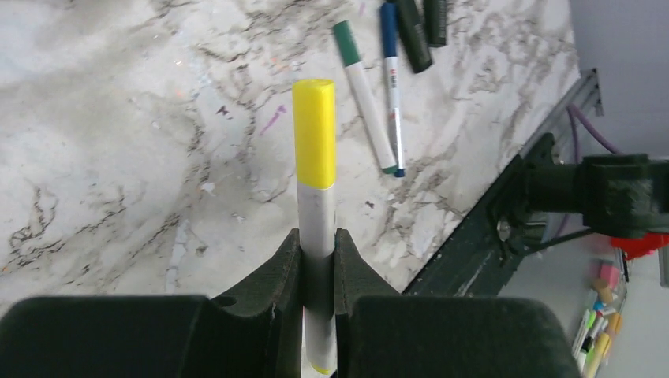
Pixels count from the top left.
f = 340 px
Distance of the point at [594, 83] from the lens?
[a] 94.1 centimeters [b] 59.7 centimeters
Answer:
b
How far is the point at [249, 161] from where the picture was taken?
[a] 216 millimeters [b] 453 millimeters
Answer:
a
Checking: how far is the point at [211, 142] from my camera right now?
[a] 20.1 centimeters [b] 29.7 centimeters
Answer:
a
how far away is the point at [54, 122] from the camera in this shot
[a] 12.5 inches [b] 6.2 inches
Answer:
b
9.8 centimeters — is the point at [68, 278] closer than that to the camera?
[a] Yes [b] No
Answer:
b
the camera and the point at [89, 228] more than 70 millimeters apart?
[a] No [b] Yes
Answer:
b
